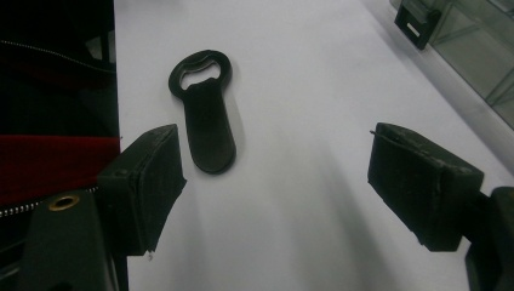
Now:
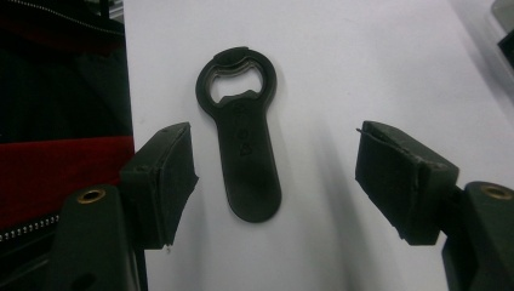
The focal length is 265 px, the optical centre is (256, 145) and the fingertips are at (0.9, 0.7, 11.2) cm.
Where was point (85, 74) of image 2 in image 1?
[84, 101]
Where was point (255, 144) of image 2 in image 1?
[214, 113]
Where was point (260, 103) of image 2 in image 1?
[218, 85]
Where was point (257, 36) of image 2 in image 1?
[218, 42]
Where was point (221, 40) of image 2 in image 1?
[190, 48]
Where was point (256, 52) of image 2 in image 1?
[216, 52]
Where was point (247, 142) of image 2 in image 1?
[207, 111]
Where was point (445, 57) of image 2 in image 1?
[360, 37]
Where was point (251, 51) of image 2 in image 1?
[212, 51]
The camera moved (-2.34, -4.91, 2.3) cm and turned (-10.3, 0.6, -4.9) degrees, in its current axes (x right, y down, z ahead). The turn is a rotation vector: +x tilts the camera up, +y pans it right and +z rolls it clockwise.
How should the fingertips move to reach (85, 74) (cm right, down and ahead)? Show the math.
Match in image 1: (84, 101)
Lens distortion: small
Corrected for the turn = (84, 101) rotated by (10.3, -0.6, 4.9) degrees = (77, 34)
Shift in y = 34 - 74 = -40 px
Pixels from centre = 34 - 145 = -111 px
Depth = (focal length * move down - pixels from centre * move ahead) / shift = (265 * (-4.91) - (-111) * 2.3) / (-40) = (-1301.15 - (-255.3)) / (-40) = -1045.85 / (-40) = 26.1 cm
Right of the camera ≈ -17.1 cm
Down from the camera ≈ -7.0 cm
From the fingertips = (right, down, depth) - fingertips = (-17.1, -7.0, 26.1) - (0.9, 0.7, 11.2) = (-18.0, -7.7, 14.9) cm
Between the fingers? no
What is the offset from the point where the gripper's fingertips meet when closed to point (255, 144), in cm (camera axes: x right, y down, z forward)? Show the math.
Match in image 1: (214, 113)
Lens distortion: small
Corrected for the turn = (214, 113) rotated by (10.3, -0.6, 4.9) degrees = (214, 59)
Shift in y = 59 - 144 = -85 px
Pixels from centre = 59 - 145 = -86 px
Depth = (focal length * move down - pixels from centre * move ahead) / shift = (265 * (-4.91) - (-86) * 2.3) / (-85) = (-1301.15 - (-197.8)) / (-85) = -1103.35 / (-85) = 13.0 cm
Right of the camera = (x - centre x) * depth / focal length = (255 - 256) * 13.0 / 265 = 0.0 cm
Down from the camera = (y - centre y) * depth / focal length = (144 - 145) * 13.0 / 265 = 0.0 cm
From the fingertips = (right, down, depth) - fingertips = (0.0, 0.0, 13.0) - (0.9, 0.7, 11.2) = (-0.9, -0.7, 1.8) cm
Between the fingers? no
